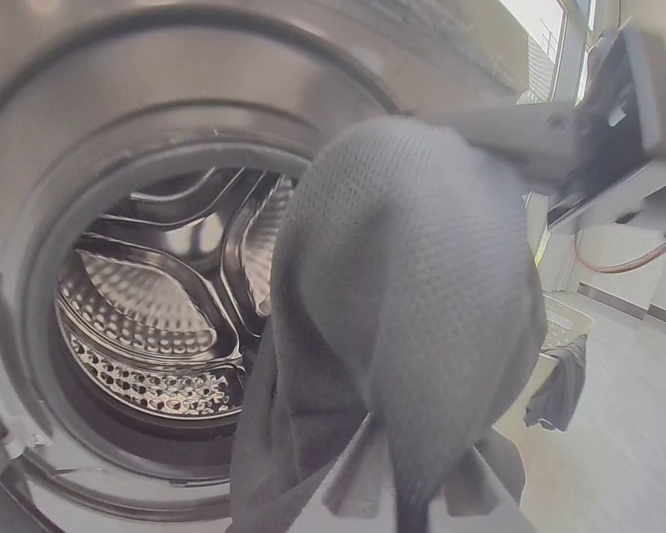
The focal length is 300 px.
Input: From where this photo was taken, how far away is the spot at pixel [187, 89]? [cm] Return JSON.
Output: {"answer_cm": 15.3}
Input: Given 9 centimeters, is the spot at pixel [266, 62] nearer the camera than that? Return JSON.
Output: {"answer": false}
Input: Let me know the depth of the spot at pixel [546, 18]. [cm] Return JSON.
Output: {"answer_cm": 112.1}
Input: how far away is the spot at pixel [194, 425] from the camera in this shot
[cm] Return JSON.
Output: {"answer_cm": 31.6}
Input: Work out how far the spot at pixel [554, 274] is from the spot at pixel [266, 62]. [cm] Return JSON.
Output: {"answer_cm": 225.9}
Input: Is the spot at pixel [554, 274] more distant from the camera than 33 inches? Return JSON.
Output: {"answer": true}
